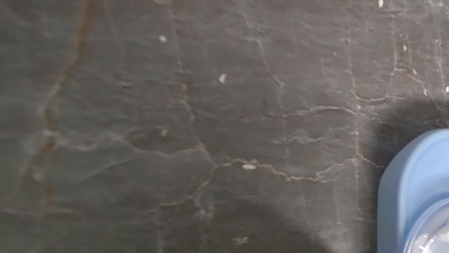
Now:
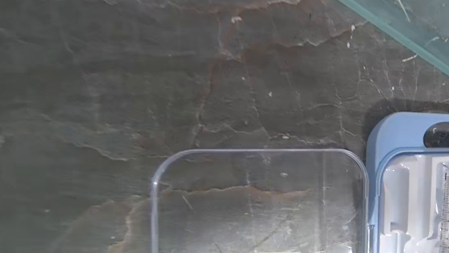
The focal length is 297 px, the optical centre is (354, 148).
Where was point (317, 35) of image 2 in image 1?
out of view
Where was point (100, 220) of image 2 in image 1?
out of view
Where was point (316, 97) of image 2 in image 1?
[316, 93]
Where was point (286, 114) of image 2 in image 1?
[254, 122]
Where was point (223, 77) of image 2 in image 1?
[114, 30]
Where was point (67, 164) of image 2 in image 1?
out of view
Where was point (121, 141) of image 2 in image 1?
out of view
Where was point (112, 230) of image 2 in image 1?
out of view
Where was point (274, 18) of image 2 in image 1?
out of view
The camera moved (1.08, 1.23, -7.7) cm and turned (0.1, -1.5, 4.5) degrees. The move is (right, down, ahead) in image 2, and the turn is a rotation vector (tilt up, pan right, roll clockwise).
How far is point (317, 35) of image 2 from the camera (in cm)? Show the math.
Match in image 1: out of view, so can't triangulate
Depth: about 16.1 cm
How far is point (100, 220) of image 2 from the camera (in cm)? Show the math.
Match in image 1: out of view, so can't triangulate
Depth: about 12.6 cm
